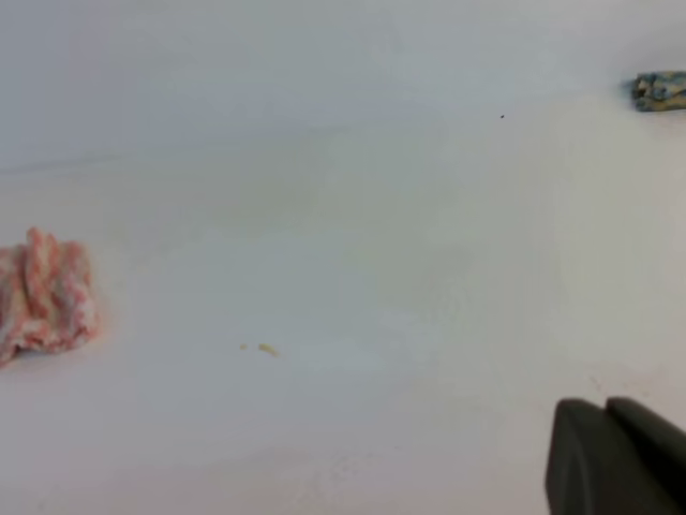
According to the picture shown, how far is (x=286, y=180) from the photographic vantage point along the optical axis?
400 mm

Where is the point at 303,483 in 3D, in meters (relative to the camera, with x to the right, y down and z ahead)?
(-0.011, 0.081, 0.255)

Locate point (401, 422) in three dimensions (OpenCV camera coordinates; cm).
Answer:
(3.0, 6.1, 27.5)

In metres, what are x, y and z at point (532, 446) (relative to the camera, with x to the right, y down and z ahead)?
(0.081, 0.069, 0.264)

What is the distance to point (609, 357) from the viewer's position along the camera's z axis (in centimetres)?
29.5

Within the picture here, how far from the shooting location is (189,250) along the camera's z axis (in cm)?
35.9

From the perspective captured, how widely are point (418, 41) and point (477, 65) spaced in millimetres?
44

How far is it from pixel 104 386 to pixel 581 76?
0.354m

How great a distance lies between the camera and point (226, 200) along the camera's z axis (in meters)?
0.389

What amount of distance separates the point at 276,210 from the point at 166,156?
0.299 feet

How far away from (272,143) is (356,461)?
23.5 cm

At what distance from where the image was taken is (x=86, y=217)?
0.383 m

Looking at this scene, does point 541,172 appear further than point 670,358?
Yes

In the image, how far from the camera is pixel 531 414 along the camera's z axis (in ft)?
0.905

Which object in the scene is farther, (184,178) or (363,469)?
(184,178)

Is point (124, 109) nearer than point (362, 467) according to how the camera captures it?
No

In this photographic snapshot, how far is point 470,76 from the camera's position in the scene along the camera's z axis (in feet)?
1.394

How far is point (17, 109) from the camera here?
39.1 centimetres

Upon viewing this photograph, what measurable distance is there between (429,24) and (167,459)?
292mm

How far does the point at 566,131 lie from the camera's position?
0.423m

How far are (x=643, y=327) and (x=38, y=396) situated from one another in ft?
0.914
